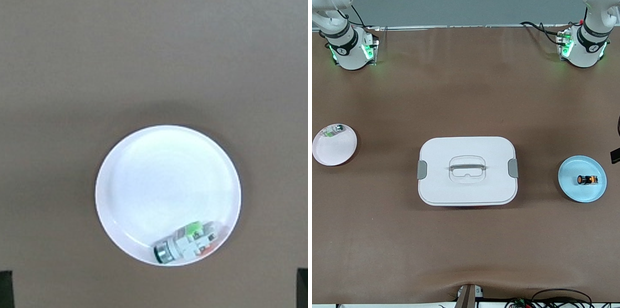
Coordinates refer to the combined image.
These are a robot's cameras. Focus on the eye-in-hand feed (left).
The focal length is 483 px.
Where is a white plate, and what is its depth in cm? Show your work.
Position in the image: (146, 184)
Edge pixels: (94, 196), (241, 196)
Size in the image = 241 - 94 = 147 px
Actual size ≈ 18.6 cm
Distance = focal length · actual size / size in the image = 483 · 18.6 / 147 = 61.1 cm
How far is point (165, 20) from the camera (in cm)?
59.5
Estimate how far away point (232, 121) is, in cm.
60.8
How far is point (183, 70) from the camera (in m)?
0.602
